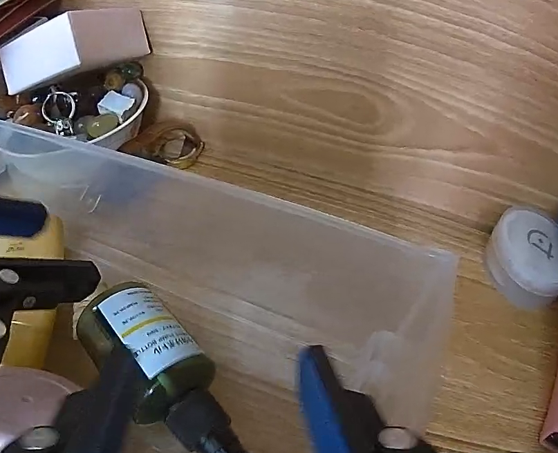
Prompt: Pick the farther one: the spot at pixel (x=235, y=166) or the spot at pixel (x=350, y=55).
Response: The spot at pixel (x=235, y=166).

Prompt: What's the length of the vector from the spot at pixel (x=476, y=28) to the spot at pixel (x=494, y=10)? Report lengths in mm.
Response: 16 mm.

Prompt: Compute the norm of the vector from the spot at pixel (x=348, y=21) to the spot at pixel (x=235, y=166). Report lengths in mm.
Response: 130 mm.

